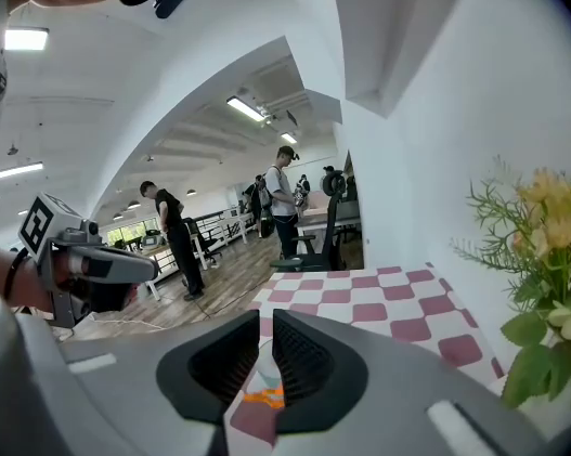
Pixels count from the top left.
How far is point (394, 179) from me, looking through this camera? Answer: 71.0 centimetres.
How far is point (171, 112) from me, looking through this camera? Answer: 118.7 centimetres.
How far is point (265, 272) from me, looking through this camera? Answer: 259.2 centimetres.
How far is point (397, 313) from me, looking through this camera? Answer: 33.3 centimetres.
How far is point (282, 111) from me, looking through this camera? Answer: 303.4 centimetres.
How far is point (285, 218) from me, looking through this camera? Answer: 201.0 centimetres.
